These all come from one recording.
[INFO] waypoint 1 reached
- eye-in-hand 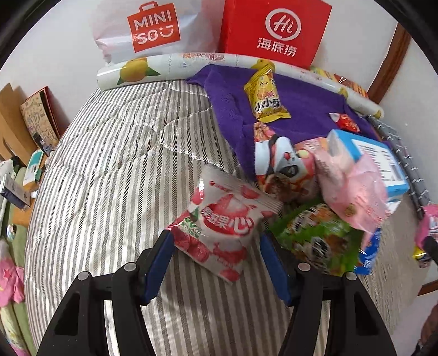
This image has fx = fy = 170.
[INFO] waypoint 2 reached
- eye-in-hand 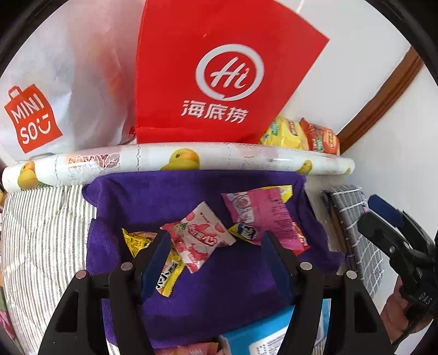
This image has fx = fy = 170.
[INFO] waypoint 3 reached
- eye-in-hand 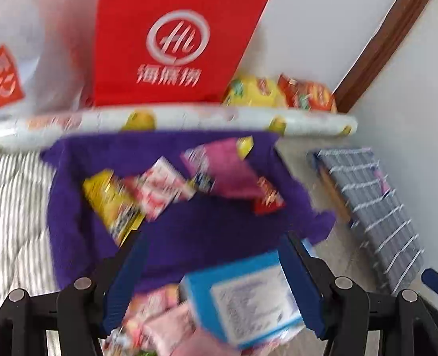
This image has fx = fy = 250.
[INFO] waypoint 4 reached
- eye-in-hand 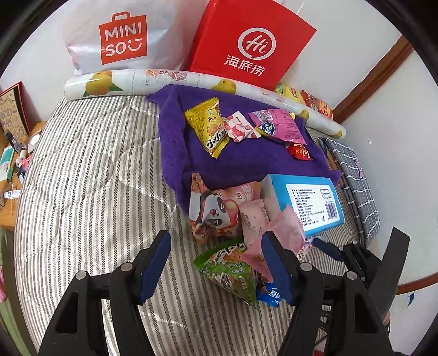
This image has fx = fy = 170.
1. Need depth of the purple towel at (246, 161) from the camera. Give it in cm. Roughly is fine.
27 cm
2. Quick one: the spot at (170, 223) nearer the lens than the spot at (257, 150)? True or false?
True
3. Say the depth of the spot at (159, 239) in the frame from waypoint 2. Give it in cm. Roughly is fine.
10 cm
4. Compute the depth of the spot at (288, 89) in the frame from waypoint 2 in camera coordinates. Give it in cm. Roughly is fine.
20 cm
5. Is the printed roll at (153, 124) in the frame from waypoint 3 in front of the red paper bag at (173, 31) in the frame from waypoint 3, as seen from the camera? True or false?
False
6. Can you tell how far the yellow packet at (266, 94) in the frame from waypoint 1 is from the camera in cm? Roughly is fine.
21 cm
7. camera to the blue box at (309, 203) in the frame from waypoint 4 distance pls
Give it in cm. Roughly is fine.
20 cm
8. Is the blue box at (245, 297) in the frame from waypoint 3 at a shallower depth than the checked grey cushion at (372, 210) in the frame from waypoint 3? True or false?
True
